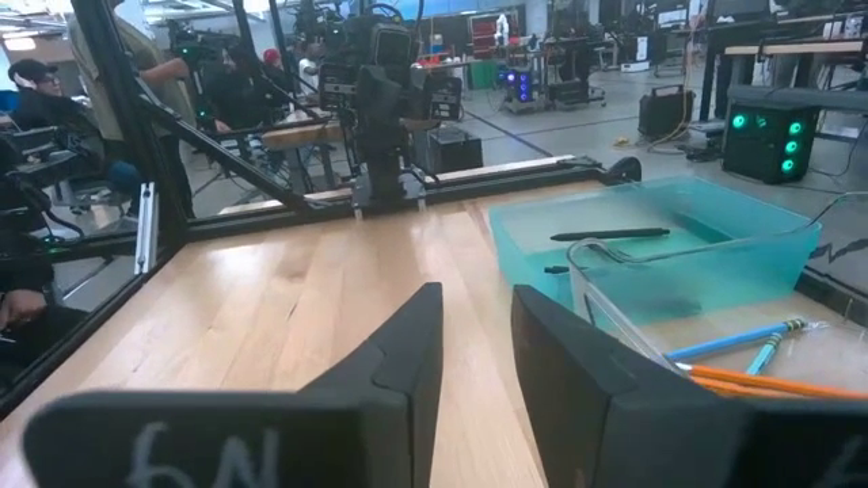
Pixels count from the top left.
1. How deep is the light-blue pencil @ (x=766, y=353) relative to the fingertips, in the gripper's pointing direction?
About 7.1 in
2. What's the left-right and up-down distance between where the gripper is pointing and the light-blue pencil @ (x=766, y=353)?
Right 9.4 in and down 5.3 in
